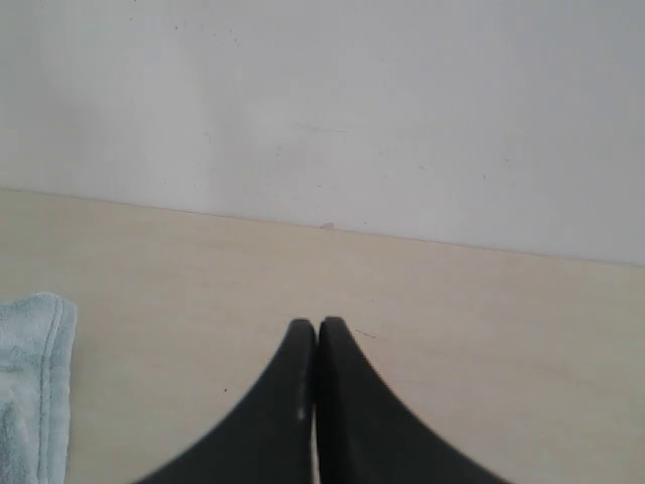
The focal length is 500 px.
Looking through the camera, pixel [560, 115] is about 22.7 inches away.
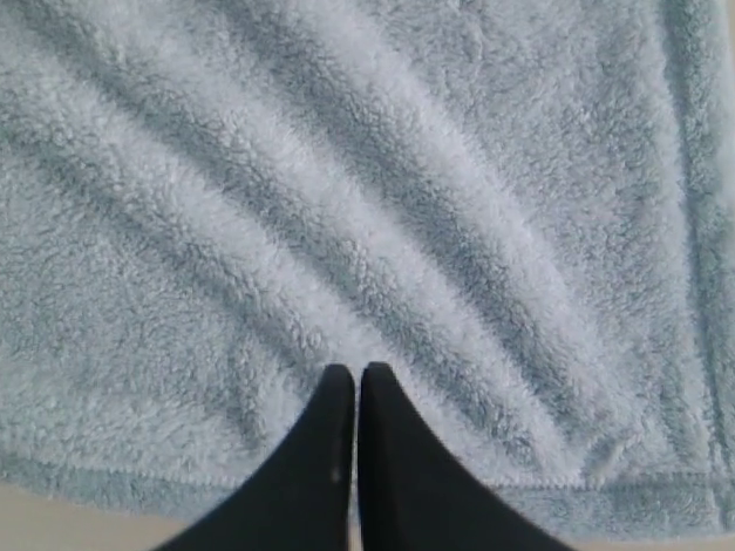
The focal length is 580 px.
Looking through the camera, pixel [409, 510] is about 2.7 inches away.
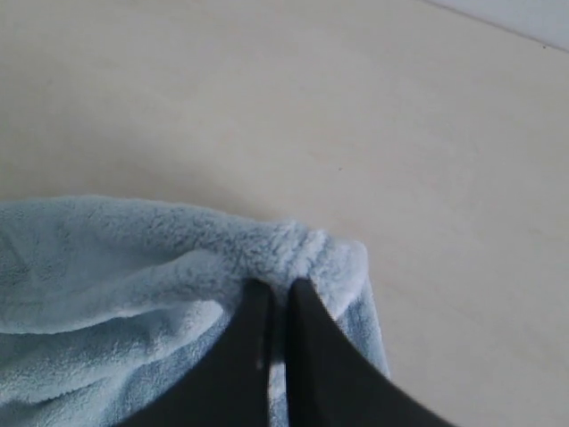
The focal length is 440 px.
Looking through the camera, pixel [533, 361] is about 12.4 inches away.
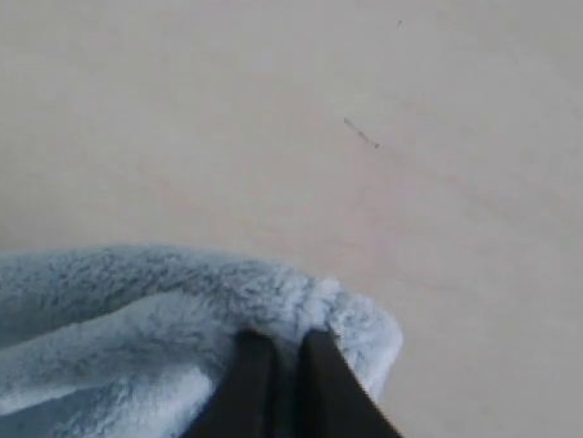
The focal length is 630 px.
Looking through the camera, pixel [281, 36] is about 12.9 inches away.
